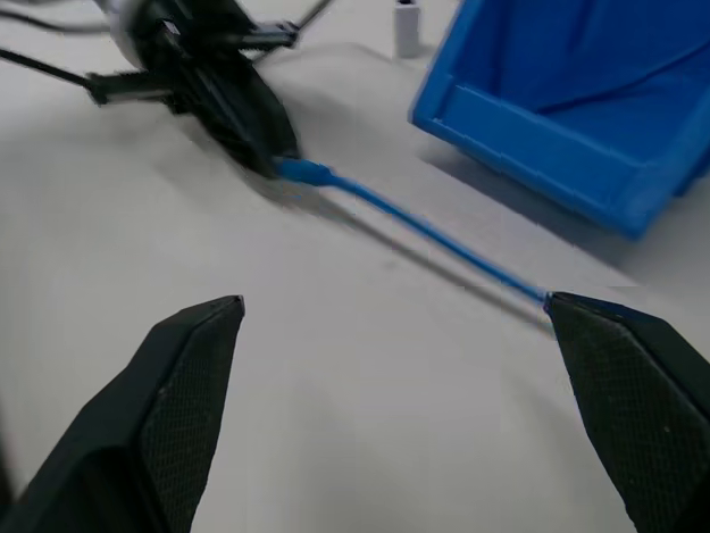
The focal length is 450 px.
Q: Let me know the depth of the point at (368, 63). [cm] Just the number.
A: 30.4
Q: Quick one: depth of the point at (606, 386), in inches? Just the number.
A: 3.1
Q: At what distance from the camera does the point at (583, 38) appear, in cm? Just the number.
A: 26.5
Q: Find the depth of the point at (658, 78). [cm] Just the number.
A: 25.2
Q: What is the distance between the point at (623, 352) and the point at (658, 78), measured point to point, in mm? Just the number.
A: 249
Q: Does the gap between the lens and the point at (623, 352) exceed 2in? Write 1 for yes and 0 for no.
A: 1
